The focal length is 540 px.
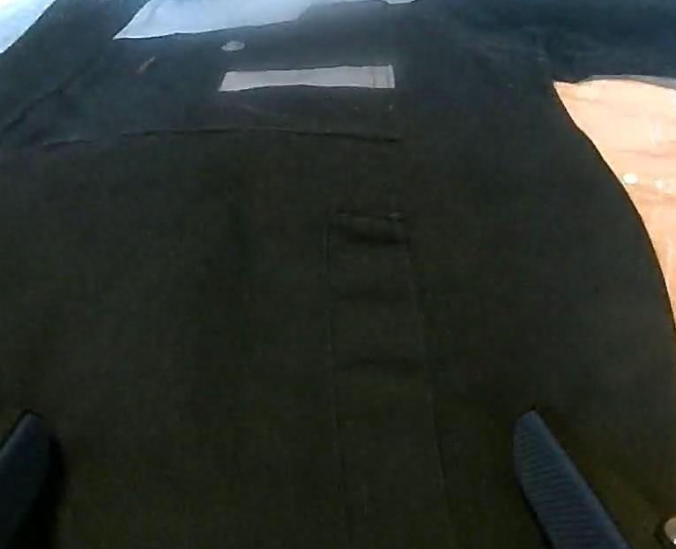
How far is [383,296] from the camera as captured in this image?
0.539 feet

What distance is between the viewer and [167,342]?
0.152 meters

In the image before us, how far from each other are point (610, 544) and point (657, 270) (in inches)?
4.75

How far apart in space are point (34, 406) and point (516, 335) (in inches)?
5.57

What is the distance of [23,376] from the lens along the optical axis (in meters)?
0.142

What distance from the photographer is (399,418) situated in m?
0.137

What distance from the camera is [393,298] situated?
16.4 cm

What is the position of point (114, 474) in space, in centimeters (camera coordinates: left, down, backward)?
(5.6, 5.1, -12.3)

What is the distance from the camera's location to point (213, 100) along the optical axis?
9.36 inches

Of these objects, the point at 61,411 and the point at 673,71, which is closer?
the point at 61,411

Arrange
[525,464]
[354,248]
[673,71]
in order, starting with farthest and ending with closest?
[673,71]
[354,248]
[525,464]

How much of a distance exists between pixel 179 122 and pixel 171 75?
0.049 m

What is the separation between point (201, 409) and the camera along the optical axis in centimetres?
13.8

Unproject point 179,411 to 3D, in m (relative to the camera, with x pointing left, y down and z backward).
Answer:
(0.042, 0.037, -0.137)

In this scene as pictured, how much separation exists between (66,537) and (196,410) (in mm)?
49

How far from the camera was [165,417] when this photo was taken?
136mm

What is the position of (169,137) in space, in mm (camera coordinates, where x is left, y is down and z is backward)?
(71, -59, -219)

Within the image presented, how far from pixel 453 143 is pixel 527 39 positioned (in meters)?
0.119

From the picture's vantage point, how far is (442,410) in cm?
13.9

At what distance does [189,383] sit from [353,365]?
0.149ft

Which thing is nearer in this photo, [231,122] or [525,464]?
[525,464]

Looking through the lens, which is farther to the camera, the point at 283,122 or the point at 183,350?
the point at 283,122

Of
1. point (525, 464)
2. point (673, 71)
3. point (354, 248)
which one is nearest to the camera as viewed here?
point (525, 464)
